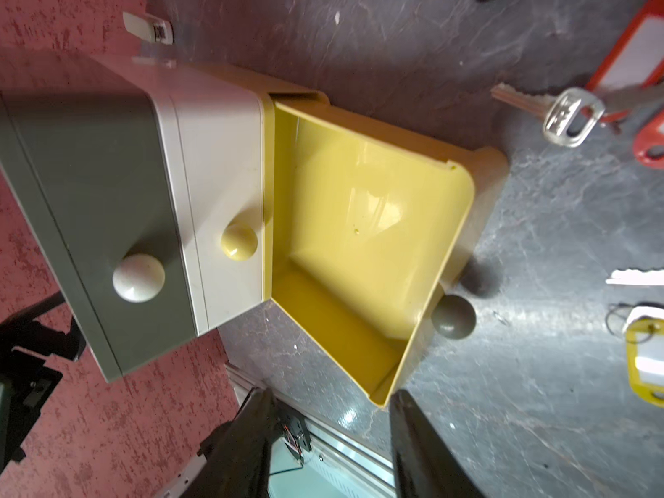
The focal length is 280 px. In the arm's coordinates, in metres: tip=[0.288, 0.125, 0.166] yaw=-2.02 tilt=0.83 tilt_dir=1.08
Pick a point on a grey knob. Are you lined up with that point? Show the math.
Grey knob: pixel (453, 312)
Going straight down, the gripper lands at: (501, 258)
Error right in the picture: about -0.010 m
Error up in the picture: about -0.029 m
Picture right, in the arm's axes = (cos(yaw), sin(yaw)) = (cos(-2.02), sin(-2.02)) = (-0.434, -0.901)
Picture up, in the arm's axes = (-sin(yaw), cos(yaw)) = (0.901, -0.434)
Move = error right * picture right + error up * picture up = -0.010 * (-0.434, -0.901) + (-0.029) * (0.901, -0.434) = (-0.022, 0.022) m
New position = tip + move = (0.288, 0.125) + (-0.022, 0.022) = (0.266, 0.147) m
Length of the move = sqrt((-0.022)^2 + 0.022^2) = 0.031 m
Lined up (within 0.02 m)? 0.031 >= 0.02, so no
